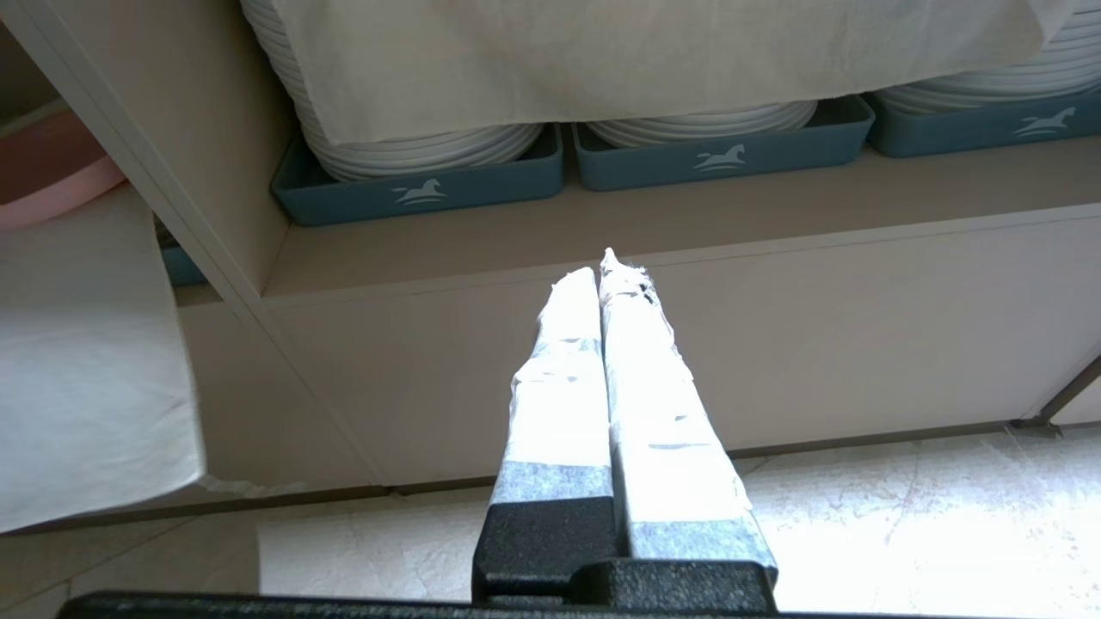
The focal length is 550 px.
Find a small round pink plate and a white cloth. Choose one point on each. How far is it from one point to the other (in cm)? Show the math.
Small round pink plate: at (58, 170), depth ≈ 47.1 cm
White cloth: at (101, 441), depth ≈ 46.9 cm
Offset in the image plane ≈ 24.0 cm
Depth offset = 47.1 − 46.9 = 0.2 cm
Straight-line distance = √(offset in the image plane² + depth offset²) = √(24.0² + 0.2²) = 24.0 cm
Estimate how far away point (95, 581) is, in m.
0.721
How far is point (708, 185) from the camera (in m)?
0.498
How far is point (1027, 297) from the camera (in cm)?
53.2
